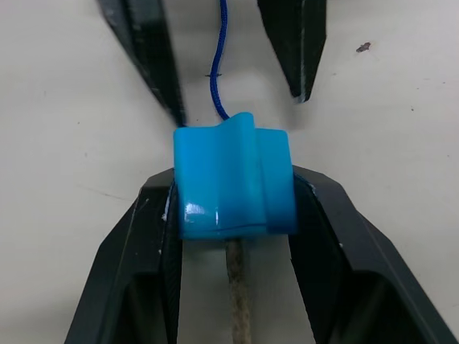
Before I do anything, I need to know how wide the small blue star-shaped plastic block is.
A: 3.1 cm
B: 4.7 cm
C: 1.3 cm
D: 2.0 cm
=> A
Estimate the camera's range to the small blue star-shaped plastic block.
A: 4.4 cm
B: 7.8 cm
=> B
